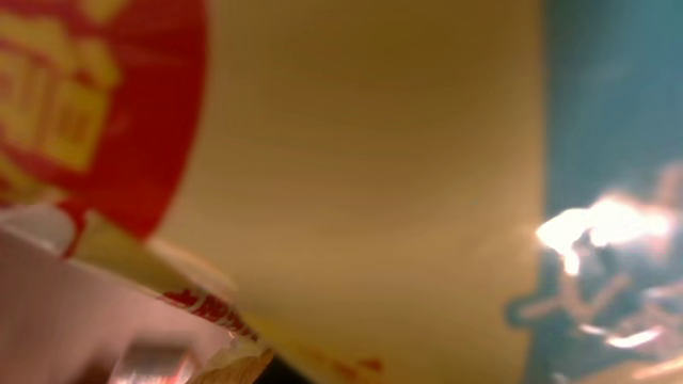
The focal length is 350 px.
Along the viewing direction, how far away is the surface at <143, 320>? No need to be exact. 10 in
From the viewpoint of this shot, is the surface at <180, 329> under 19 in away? yes
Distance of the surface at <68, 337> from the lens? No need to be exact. 11 in
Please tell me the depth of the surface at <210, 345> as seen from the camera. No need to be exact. 11 in
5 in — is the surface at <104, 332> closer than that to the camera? no
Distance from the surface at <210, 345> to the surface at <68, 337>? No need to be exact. 5 in
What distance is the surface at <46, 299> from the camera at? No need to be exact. 10 in
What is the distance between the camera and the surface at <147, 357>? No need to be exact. 11 in
